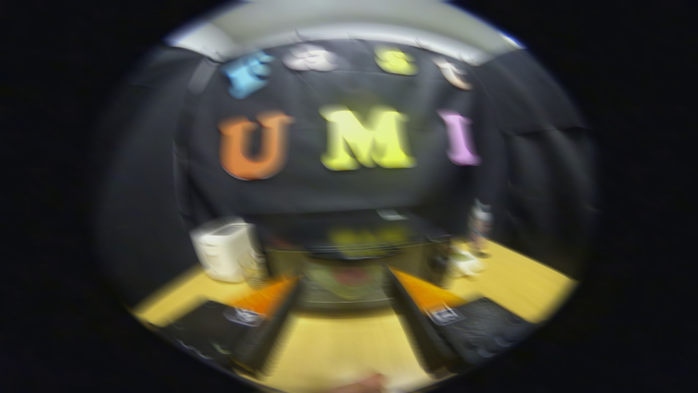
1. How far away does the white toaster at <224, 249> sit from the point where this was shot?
Estimated at 36.0cm.
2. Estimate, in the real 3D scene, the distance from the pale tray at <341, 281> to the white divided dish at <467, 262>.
I get 41.1cm.
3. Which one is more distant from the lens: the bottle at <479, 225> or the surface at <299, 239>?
The bottle at <479, 225>, by depth.
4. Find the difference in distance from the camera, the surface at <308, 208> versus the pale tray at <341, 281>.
42.9cm, approximately.
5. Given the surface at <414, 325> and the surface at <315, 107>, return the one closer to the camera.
The surface at <414, 325> is closer.
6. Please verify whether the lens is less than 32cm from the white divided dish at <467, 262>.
No
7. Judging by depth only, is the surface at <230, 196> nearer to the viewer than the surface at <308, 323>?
No
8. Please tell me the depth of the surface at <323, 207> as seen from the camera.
69.6cm or so.
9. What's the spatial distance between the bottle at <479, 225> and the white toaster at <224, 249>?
That's roughly 86.4cm.
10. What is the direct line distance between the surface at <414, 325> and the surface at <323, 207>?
Around 64.3cm.
